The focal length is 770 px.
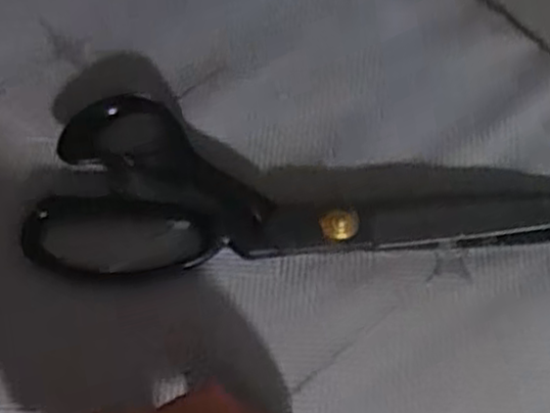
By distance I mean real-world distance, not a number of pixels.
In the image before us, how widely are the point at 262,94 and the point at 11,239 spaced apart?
0.15m

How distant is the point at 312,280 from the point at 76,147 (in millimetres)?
139

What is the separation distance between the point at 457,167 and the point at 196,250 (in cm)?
14.3

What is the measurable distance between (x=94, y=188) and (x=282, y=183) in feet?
0.31

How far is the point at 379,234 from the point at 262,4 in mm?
152

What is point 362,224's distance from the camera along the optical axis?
377 millimetres

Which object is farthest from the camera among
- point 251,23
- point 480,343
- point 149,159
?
point 251,23

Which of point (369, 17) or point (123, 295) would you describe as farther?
point (369, 17)

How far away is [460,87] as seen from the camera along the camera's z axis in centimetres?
42.6

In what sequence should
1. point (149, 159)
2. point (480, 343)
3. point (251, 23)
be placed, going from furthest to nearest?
point (251, 23)
point (149, 159)
point (480, 343)

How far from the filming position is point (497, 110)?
41.8 centimetres

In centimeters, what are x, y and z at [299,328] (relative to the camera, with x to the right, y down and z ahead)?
(1.1, 5.8, 36.4)

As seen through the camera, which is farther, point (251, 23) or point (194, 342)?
point (251, 23)

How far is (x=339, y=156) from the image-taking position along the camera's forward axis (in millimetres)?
408

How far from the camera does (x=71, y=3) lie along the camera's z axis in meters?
0.45

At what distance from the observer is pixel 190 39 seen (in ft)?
1.42

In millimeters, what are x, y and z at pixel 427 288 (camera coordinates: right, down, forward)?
(74, 40, 373)

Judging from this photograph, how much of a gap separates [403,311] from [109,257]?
0.14 meters

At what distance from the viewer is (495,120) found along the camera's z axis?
41.6 centimetres

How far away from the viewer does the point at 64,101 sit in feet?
1.39

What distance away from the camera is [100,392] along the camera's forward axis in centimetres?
35.5

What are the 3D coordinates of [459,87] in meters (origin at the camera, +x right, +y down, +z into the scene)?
(0.102, -0.066, 0.427)

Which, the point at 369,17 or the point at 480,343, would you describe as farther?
the point at 369,17
